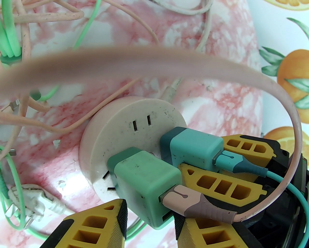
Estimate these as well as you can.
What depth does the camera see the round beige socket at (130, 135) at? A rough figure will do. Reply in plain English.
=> From where the picture was taken, the round beige socket at (130, 135) is about 5 inches away.
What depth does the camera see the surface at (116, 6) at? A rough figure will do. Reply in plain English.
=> From where the picture was taken, the surface at (116, 6) is about 5 inches away.
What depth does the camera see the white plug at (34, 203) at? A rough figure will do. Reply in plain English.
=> From where the picture was taken, the white plug at (34, 203) is about 3 inches away.
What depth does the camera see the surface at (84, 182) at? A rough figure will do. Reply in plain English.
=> From where the picture was taken, the surface at (84, 182) is about 5 inches away.
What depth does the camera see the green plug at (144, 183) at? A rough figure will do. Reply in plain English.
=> From where the picture was taken, the green plug at (144, 183) is about 3 inches away.
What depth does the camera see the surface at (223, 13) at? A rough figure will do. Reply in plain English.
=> From where the picture was taken, the surface at (223, 13) is about 9 inches away.
